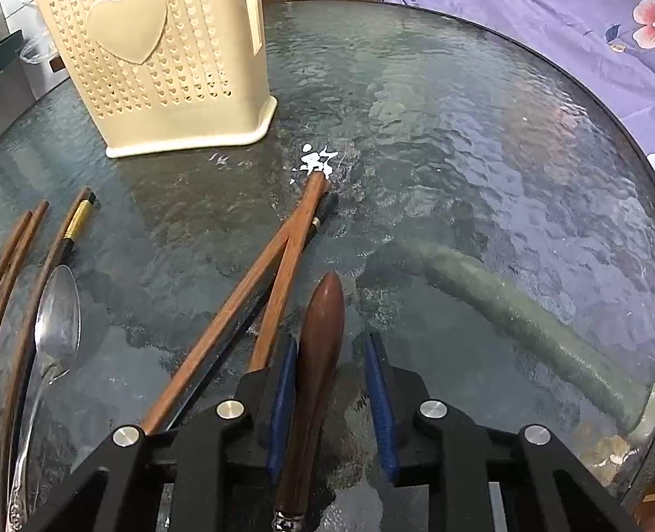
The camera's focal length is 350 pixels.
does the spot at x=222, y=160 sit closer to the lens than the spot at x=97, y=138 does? Yes.
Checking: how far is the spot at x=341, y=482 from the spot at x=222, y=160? 19.2cm.
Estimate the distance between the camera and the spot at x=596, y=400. 11.2cm.
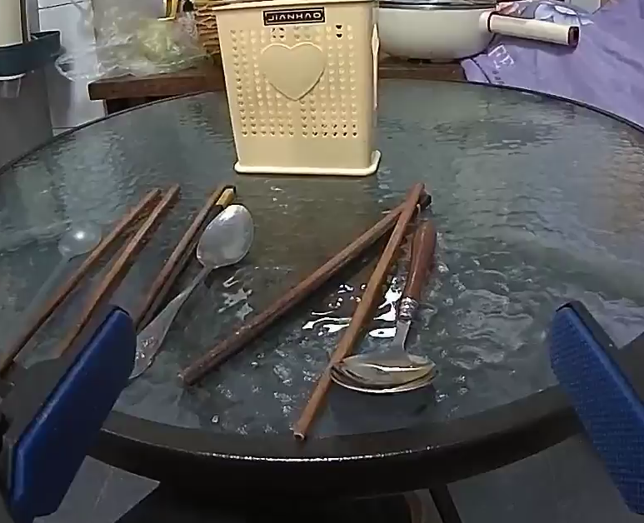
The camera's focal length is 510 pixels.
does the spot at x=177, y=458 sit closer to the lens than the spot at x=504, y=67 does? Yes.
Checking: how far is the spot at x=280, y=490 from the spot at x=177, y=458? 4.4cm.
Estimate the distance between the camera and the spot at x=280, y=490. 20.2cm.
